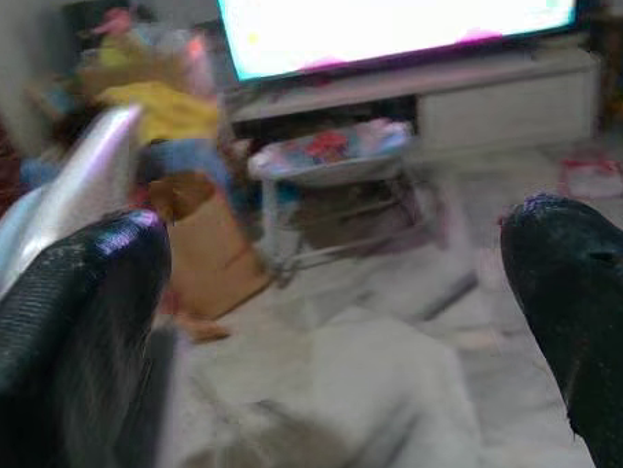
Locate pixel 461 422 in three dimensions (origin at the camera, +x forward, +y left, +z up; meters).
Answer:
(1.037, -0.274, -0.341)

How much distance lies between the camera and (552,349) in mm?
88

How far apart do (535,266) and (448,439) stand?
3.336 ft

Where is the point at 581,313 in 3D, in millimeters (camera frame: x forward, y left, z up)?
(79, -38, -11)

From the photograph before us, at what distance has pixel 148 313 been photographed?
94 mm

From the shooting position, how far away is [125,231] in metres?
0.085

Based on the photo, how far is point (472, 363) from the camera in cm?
114.2

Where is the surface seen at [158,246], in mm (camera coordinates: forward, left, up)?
(98, 27, -2)

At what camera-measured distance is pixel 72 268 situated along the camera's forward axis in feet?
0.229

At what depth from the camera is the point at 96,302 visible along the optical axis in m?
0.070

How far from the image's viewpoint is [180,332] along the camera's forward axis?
2.715ft

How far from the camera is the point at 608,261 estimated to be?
73 millimetres

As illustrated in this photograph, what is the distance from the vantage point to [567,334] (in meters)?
0.082
